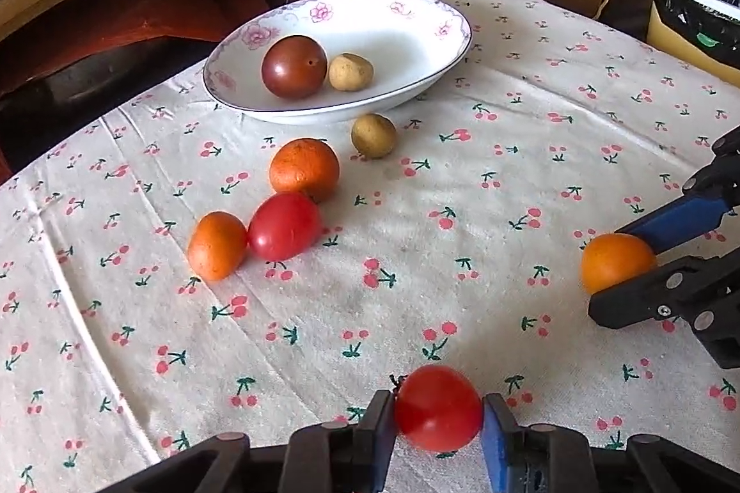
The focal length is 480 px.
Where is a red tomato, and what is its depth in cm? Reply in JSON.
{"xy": [438, 407], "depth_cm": 14.1}
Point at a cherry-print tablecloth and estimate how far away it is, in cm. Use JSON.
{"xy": [114, 360], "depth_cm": 17.5}
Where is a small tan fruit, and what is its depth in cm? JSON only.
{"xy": [350, 71], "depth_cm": 26.8}
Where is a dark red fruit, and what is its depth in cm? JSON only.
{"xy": [293, 64], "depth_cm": 25.6}
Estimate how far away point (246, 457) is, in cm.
8.8
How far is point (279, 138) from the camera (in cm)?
26.8
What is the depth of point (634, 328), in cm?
18.9
